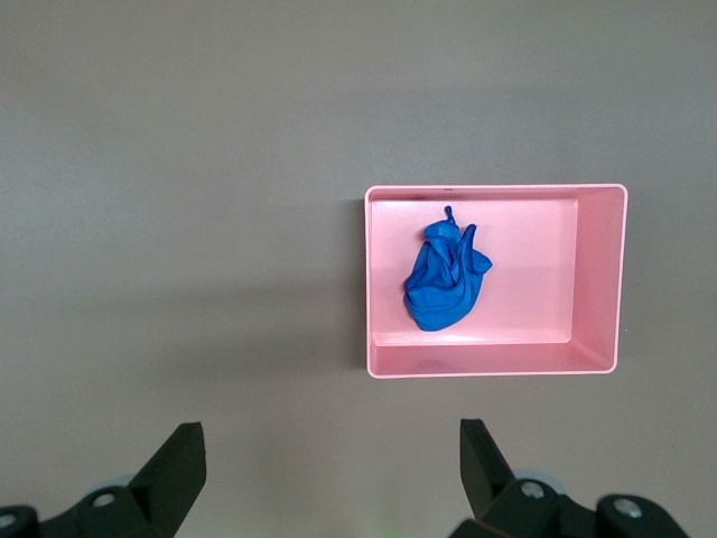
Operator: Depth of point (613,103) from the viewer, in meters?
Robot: around 0.597 meters
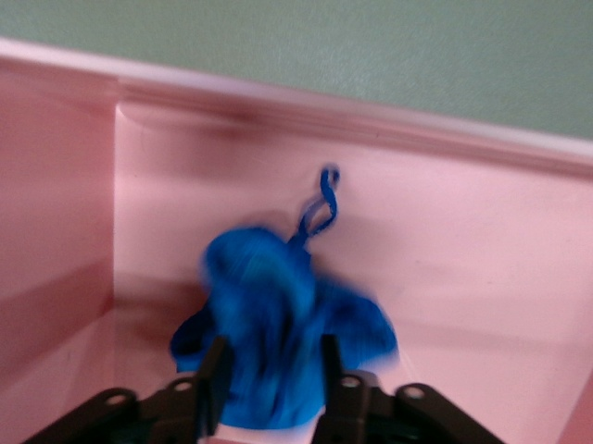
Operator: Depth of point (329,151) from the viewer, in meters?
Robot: around 0.186 meters
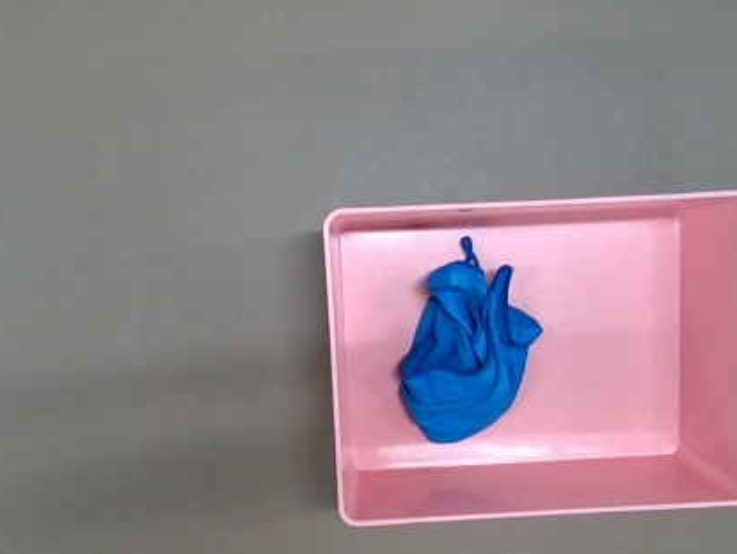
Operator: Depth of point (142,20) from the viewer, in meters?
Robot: around 0.583 meters
